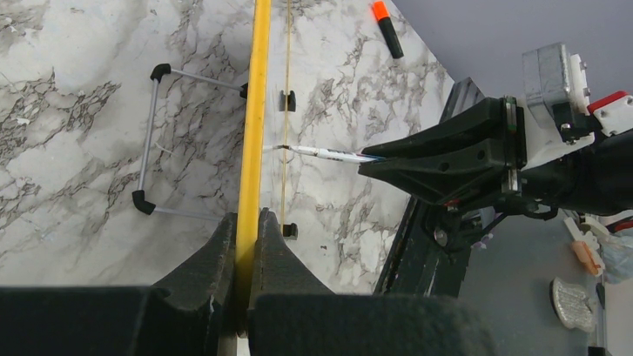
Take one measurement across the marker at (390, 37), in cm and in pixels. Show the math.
True size ≈ 10.8 cm
Endpoints: (376, 2), (399, 58)
Size in pixels = sqrt((399 - 376)^2 + (58 - 2)^2) = 61 px
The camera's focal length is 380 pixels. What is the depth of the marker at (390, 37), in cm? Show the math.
Distance = focal length * true size / size in pixels = 380 * 10.8 / 61 = 67.3 cm
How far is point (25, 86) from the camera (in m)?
0.318
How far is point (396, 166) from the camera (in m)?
0.335
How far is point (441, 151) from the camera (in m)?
0.330
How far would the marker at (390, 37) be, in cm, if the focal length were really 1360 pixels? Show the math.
Distance = focal length * true size / size in pixels = 1360 * 10.8 / 61 = 240.8 cm
